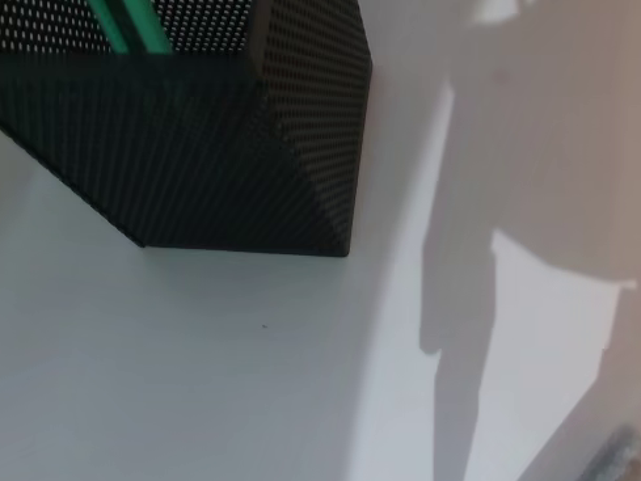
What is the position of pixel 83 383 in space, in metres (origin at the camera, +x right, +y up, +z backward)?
(-0.073, -0.044, -0.246)

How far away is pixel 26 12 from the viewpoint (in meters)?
0.194

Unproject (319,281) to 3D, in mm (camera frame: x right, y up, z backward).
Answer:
(0, -12, -242)

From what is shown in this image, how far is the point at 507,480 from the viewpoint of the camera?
0.688ft

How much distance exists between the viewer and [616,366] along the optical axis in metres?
0.214

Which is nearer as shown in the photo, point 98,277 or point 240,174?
point 240,174

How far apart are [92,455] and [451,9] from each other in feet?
0.601

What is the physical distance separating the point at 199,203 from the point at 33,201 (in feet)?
0.292

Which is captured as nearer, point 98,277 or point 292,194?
point 292,194

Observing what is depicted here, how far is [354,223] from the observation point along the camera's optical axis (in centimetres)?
24.6

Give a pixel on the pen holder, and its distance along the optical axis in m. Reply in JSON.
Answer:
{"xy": [194, 152], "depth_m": 0.186}

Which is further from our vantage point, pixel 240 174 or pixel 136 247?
pixel 136 247

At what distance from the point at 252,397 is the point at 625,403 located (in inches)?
4.05

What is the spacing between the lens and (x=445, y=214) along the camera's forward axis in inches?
9.50

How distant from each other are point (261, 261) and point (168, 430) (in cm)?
5.8

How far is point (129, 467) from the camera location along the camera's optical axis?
233 millimetres

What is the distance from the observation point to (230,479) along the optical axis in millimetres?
225

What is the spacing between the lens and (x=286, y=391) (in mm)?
231
